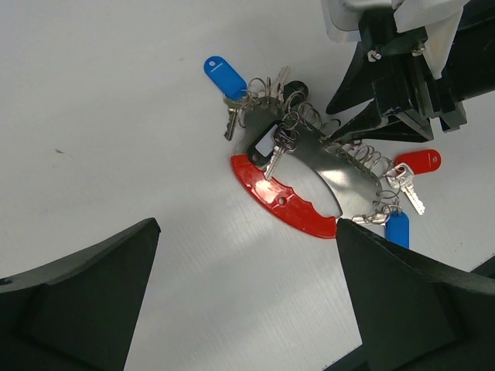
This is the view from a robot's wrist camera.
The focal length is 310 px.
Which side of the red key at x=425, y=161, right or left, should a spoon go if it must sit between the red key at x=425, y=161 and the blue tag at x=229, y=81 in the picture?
Left
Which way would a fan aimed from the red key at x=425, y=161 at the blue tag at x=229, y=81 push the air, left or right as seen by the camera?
Left
